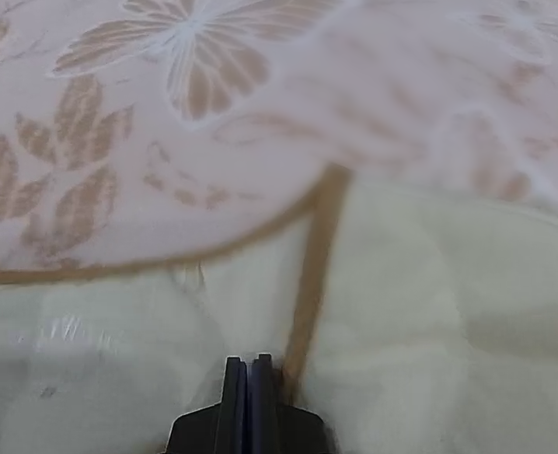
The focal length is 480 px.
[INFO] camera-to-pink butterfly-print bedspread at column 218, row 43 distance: 21.8 centimetres
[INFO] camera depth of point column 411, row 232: 14.0 centimetres
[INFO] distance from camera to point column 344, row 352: 12.2 centimetres
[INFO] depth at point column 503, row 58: 19.4 centimetres
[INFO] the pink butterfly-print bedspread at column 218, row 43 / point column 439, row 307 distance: 16.0 centimetres
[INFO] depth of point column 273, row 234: 14.8 centimetres
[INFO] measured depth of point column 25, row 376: 12.7 centimetres
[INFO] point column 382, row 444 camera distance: 10.7 centimetres
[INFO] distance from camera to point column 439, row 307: 12.7 centimetres
